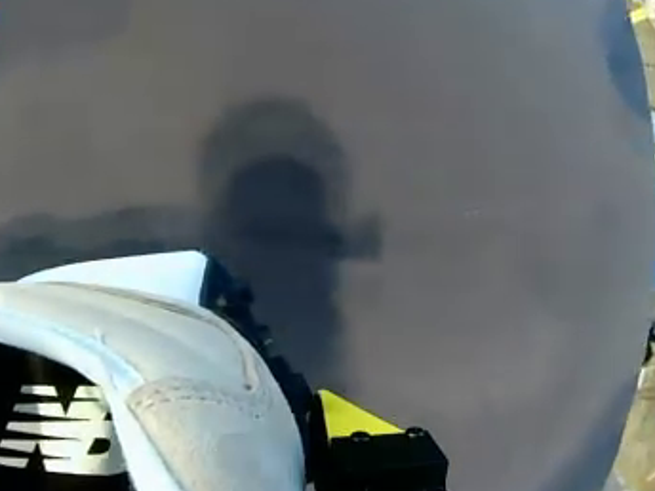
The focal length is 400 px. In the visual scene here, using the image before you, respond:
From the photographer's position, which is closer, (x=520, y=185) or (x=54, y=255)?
(x=54, y=255)

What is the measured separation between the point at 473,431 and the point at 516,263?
145 millimetres

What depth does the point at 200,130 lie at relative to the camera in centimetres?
25.4

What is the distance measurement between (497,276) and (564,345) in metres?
0.106

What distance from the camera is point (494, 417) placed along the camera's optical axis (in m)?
0.305

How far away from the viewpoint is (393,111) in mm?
271

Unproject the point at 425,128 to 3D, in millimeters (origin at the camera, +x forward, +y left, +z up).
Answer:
(275, -71, 83)

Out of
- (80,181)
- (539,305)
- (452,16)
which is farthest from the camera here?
(539,305)

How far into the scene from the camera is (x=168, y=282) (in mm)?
116

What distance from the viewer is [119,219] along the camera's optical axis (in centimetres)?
25.1

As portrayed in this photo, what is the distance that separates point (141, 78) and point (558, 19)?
36.1 centimetres

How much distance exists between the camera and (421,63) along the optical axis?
0.271 meters

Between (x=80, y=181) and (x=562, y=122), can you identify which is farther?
(x=562, y=122)

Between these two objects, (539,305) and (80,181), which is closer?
(80,181)

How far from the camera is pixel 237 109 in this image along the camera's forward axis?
0.256 m

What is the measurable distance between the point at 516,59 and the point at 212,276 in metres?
0.298

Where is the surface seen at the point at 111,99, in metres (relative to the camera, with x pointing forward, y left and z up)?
(0.242, 0.151, 0.104)

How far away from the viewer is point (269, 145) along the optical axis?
0.261m

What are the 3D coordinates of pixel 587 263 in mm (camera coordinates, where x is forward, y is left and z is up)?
(306, -233, -17)

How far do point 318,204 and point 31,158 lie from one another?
220mm

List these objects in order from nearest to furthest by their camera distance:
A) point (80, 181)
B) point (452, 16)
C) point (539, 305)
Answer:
point (80, 181), point (452, 16), point (539, 305)

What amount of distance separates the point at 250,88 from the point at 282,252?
0.375 ft

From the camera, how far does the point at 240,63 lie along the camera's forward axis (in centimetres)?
25.3
